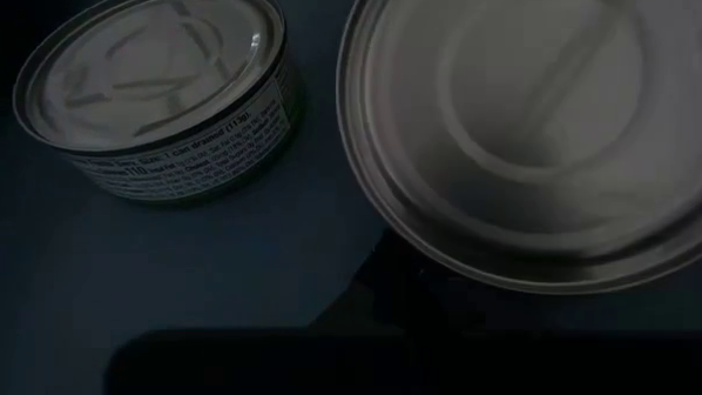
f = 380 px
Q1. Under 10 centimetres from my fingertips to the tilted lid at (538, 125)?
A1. yes

